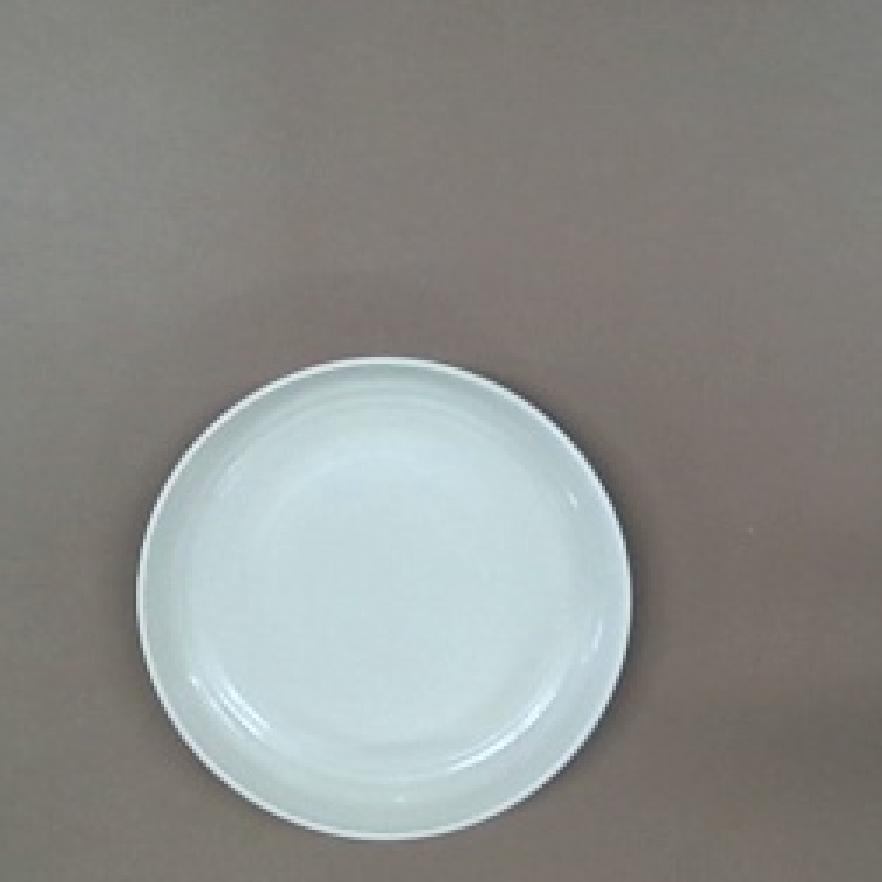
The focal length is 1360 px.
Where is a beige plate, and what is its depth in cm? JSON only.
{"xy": [386, 603], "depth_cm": 56.5}
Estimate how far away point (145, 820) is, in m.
0.58
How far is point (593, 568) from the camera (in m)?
0.55
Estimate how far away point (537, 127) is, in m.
0.55
